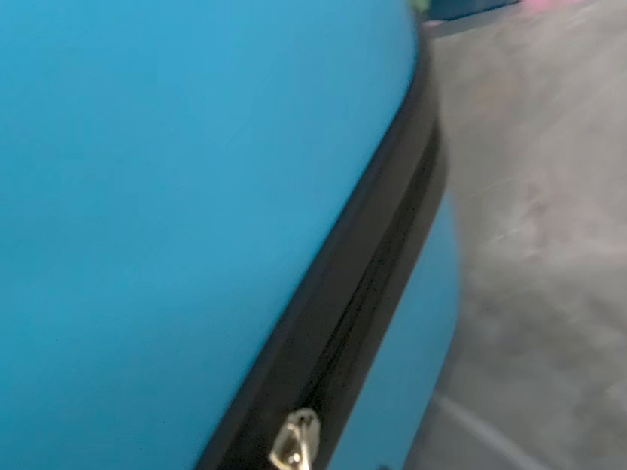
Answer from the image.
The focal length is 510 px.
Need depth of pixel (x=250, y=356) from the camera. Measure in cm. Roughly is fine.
roughly 8 centimeters

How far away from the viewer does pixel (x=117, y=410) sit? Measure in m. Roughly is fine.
roughly 0.06 meters

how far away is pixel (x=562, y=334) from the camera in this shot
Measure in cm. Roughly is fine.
roughly 19 centimeters

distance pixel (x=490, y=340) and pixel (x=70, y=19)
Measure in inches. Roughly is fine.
roughly 7 inches

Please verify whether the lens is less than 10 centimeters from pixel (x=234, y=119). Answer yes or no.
yes

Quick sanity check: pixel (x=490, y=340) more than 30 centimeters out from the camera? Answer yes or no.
no

